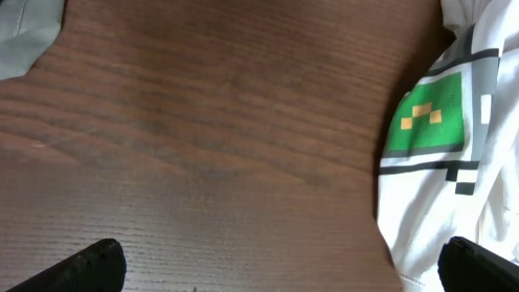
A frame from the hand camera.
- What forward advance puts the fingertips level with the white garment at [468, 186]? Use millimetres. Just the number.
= 127
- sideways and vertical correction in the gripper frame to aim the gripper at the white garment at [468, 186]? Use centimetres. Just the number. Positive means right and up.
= [13.0, -6.4]
